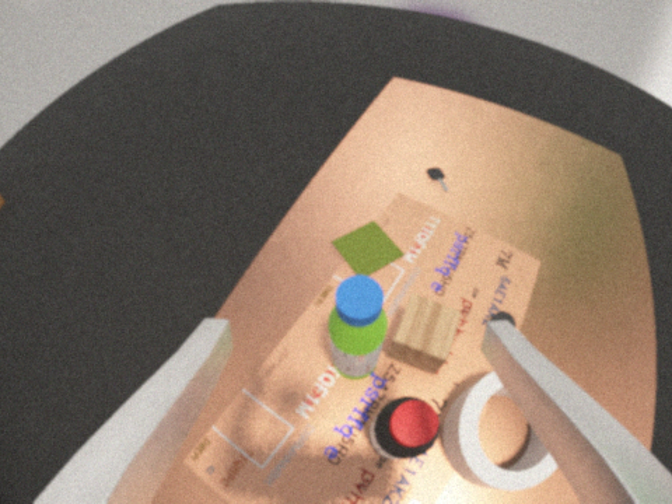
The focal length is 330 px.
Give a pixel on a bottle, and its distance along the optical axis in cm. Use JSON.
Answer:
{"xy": [357, 326], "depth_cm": 20.8}

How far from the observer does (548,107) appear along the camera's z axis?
2.027m

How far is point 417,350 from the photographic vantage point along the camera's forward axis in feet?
0.865

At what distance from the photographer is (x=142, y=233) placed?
1.400 meters

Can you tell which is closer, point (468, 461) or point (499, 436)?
point (468, 461)

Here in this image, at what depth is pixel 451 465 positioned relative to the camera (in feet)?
0.791

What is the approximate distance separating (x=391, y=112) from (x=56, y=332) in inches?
61.68

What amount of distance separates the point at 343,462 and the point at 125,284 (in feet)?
4.401

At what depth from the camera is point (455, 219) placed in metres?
0.405

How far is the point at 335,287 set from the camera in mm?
354

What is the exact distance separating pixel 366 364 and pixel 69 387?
4.490 feet

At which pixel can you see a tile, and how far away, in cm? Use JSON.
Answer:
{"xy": [367, 249], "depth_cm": 37.9}

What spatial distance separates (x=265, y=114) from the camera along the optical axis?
6.334 feet

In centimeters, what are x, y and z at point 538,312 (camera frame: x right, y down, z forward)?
(22.7, 6.8, 32.4)

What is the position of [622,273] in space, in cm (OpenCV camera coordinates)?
(39.8, 3.0, 34.5)

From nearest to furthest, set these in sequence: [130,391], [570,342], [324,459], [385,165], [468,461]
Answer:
[468,461]
[324,459]
[570,342]
[385,165]
[130,391]

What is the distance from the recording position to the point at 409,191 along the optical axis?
436mm

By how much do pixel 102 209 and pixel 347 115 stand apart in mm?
1513

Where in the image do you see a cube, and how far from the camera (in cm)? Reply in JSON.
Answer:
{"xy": [424, 335], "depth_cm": 26.8}

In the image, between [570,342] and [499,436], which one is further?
[570,342]

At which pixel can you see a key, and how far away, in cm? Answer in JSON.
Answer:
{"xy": [437, 175], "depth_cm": 44.9}
